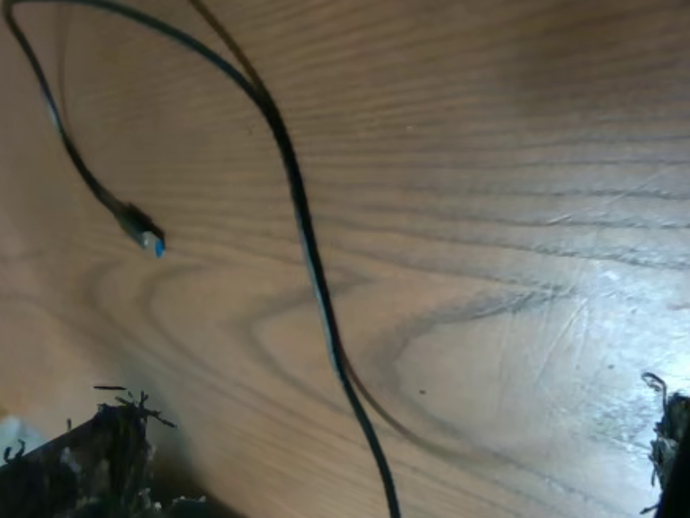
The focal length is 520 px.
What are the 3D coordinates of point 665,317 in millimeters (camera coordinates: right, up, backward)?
(90, -16, -136)

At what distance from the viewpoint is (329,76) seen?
0.627ft

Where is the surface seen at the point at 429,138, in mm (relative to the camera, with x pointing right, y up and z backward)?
(29, 40, -170)

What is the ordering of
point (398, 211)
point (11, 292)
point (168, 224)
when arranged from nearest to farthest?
1. point (398, 211)
2. point (168, 224)
3. point (11, 292)

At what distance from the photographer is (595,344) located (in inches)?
6.00

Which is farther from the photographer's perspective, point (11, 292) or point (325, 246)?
point (11, 292)

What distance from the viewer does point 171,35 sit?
0.813ft

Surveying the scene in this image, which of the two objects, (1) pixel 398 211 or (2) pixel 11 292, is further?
(2) pixel 11 292

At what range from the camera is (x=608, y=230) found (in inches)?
5.50

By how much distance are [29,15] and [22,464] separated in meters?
0.36

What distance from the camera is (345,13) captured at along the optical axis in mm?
177

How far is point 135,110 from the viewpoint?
29.1cm

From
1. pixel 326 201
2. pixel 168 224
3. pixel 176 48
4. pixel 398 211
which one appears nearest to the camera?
pixel 398 211

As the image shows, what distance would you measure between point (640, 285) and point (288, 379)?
0.18 metres

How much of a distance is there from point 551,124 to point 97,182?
0.30m

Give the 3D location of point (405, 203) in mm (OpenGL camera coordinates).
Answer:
(22, 20, -185)

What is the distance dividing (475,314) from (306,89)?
10.7 centimetres

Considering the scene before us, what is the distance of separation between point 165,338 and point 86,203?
110mm

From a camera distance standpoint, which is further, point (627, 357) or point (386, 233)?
point (386, 233)

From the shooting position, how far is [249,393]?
0.30 meters

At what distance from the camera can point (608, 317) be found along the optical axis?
14.7 cm

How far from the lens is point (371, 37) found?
0.17m

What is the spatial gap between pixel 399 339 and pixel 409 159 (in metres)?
0.07
